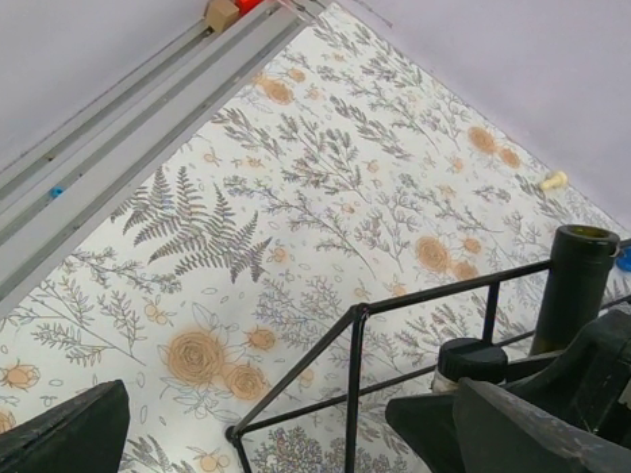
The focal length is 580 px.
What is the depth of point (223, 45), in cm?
61.9
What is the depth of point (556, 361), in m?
0.18
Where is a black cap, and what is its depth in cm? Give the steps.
Pixel: (472, 360)
Opposite edges: (438, 358), (507, 361)
Apparent span = √((507 - 438)² + (361 - 358)²) = 69 px
True span ≈ 2.8 cm
Depth = focal length · true span / apparent span = 580 · 2.8 / 69 = 23.5 cm
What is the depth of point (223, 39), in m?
0.62
